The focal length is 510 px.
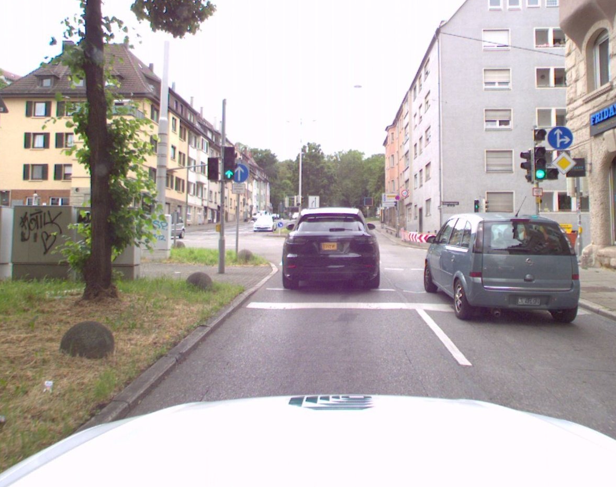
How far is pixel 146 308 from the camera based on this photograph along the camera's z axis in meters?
7.01

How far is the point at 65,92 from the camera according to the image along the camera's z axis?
22.1ft

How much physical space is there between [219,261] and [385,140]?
5677 cm

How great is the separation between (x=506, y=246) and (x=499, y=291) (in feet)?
2.03

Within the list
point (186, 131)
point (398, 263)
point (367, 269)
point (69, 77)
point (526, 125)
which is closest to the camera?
point (69, 77)

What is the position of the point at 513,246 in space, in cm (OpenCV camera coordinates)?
(282, 4, 688)

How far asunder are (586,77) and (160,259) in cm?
1302

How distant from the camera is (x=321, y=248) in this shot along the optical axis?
31.3 ft

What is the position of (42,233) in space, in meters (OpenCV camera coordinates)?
(-4.99, -0.22, 9.75)

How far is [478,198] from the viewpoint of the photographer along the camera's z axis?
32397 mm

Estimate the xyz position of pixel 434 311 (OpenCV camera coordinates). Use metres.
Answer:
(1.94, 1.00, 7.80)

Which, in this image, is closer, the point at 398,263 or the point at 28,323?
the point at 28,323

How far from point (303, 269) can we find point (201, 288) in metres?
1.91

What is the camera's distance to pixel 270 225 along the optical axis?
1822 inches

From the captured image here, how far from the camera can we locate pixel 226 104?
12.7 metres

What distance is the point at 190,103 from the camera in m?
74.1

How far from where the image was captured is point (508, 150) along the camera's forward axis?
32.2 m

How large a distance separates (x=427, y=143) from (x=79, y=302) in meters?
35.8

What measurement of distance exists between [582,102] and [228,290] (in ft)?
36.4

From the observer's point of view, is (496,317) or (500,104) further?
(500,104)

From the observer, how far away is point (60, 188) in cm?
4789

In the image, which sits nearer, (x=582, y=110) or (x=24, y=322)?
(x=24, y=322)

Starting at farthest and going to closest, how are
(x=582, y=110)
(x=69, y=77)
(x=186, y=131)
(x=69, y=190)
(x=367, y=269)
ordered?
(x=186, y=131) > (x=69, y=190) > (x=582, y=110) > (x=367, y=269) > (x=69, y=77)
